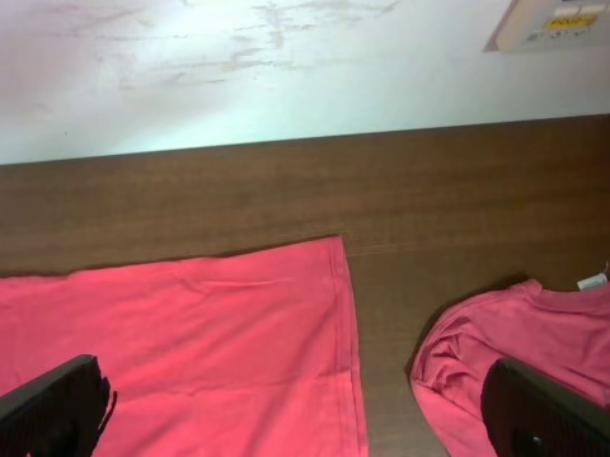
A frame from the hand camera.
Say whether the label located at 581,20 is left of the gripper.

No.

Quick check: fingertips to the label located at 581,20, along the approach axis, how far? (in centimeters) Tell me briefly.

29.7 centimetres or so.

